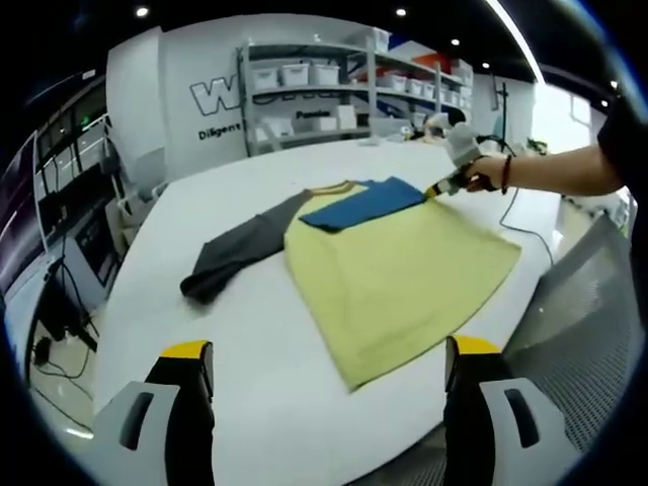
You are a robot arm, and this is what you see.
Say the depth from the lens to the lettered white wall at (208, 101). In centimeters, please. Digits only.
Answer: 183.3
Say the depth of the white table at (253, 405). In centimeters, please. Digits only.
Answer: 14.1
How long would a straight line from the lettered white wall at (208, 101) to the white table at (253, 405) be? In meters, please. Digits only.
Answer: 2.812
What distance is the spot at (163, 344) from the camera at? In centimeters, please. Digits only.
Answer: 18.3
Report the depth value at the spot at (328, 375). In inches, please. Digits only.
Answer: 6.6
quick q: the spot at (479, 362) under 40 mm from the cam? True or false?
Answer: False
